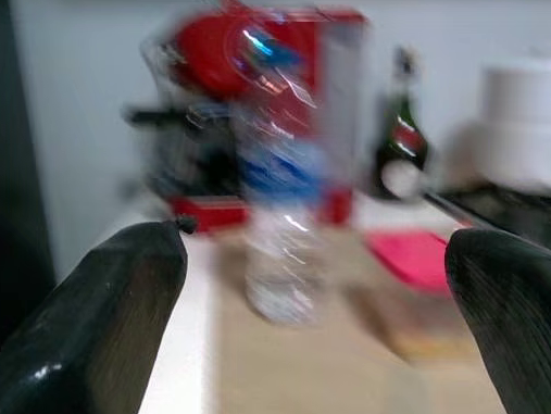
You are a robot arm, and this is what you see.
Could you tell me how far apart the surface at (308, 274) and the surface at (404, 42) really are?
0.577 m

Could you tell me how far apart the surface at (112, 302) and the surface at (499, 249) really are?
0.067 m

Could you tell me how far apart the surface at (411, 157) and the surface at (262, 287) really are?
0.413 m

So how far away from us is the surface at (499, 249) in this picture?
0.081 m

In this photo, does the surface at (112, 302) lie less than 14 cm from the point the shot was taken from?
Yes

